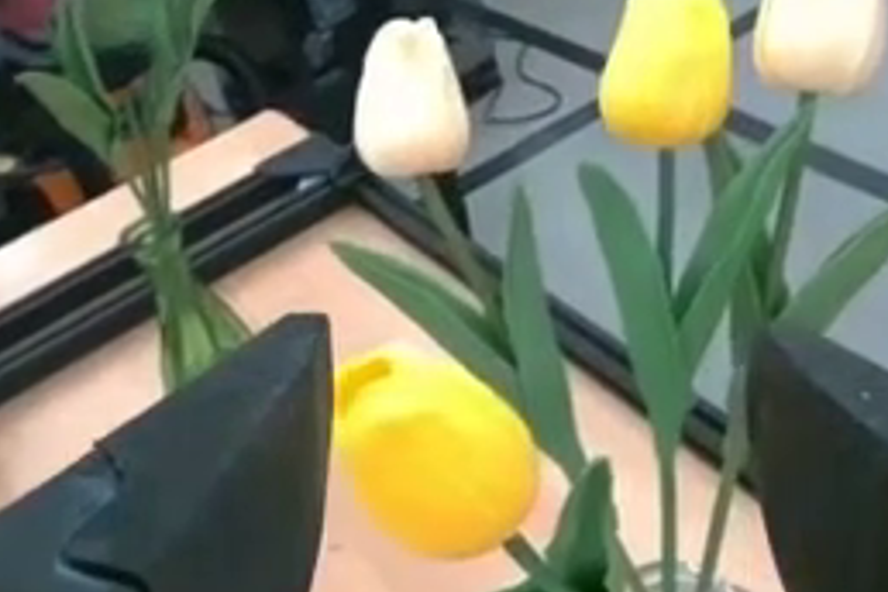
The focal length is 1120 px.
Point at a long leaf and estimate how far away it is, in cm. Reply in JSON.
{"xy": [449, 318], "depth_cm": 32.8}
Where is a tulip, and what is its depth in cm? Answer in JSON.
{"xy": [431, 438], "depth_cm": 19.6}
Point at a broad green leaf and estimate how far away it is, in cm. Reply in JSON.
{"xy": [548, 400], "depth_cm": 33.1}
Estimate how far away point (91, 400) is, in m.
0.71
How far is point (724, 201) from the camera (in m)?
0.31
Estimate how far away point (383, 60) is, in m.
0.31
